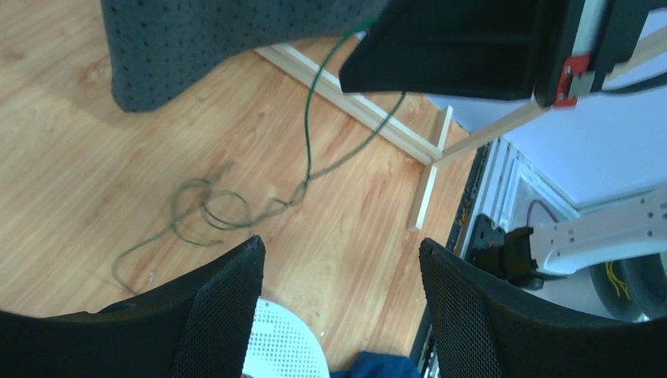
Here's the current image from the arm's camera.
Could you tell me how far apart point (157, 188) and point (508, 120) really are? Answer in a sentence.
My estimate is 46.4 centimetres.
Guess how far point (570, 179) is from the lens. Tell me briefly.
77.2 centimetres or so.
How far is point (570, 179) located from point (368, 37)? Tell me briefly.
Somewhere around 81.5 centimetres.
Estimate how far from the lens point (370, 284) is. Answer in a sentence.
That's 50.7 centimetres.
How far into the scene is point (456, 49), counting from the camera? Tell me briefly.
Approximately 14.0 centimetres.
